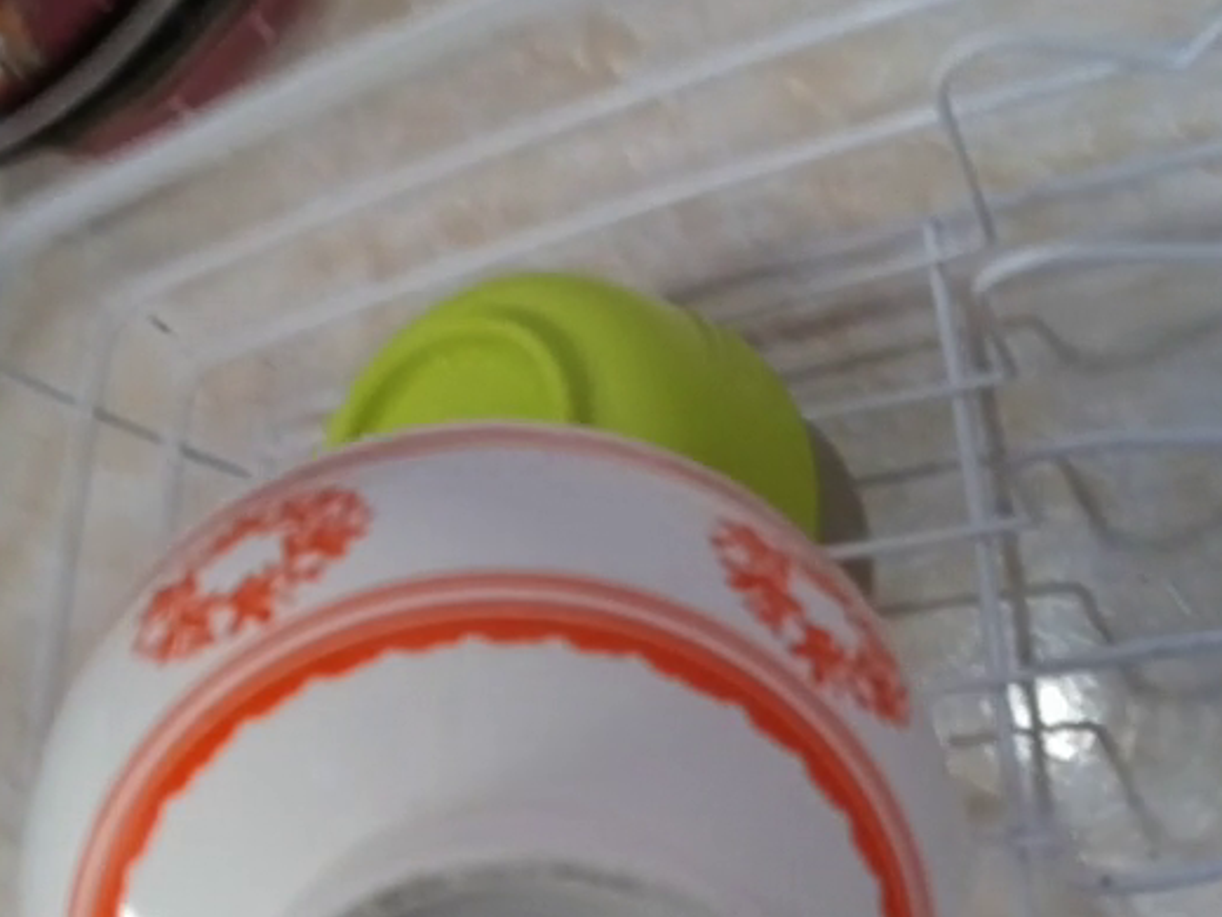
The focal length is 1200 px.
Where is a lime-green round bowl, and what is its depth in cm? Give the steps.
Position in the image: (522, 349)
Edge pixels: (387, 348), (805, 426)
Apparent span = √((805 − 387)² + (426 − 348)²) = 425 px
Actual span ≈ 8.7 cm
Depth = focal length × actual span ÷ apparent span = 1200 × 8.7 ÷ 425 = 24.6 cm
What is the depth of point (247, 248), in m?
0.41
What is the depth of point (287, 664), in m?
0.10
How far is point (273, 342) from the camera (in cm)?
39.1
